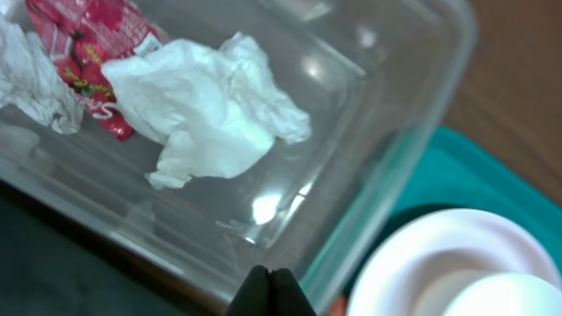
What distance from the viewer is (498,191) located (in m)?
0.28

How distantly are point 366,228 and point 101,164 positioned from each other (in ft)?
0.65

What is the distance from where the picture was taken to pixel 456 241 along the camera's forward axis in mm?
268

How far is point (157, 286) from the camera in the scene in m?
0.24

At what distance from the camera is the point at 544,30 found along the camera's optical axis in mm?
303

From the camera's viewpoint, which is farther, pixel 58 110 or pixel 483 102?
pixel 483 102

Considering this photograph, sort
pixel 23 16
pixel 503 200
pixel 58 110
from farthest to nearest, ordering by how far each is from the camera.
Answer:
pixel 503 200
pixel 23 16
pixel 58 110

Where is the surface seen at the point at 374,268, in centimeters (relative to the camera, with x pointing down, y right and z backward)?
(8.1, 6.8, -24.6)

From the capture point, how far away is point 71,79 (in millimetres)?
198

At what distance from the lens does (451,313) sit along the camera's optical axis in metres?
0.22

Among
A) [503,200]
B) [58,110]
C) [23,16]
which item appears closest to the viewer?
[58,110]

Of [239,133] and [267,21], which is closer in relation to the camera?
[239,133]

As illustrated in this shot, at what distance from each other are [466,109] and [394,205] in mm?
105

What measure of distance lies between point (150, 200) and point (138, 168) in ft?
0.08

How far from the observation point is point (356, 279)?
25.6 cm

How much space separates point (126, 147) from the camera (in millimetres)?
237

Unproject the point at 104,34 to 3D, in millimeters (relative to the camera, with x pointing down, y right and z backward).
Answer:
(-77, -110, -207)

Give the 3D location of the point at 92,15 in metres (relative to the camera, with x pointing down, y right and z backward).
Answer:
(-0.088, -0.117, -0.206)

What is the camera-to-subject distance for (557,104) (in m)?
0.30

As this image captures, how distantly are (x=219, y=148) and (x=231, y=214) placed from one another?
0.200ft

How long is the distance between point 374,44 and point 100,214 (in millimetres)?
243

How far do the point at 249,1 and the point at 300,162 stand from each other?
0.13m
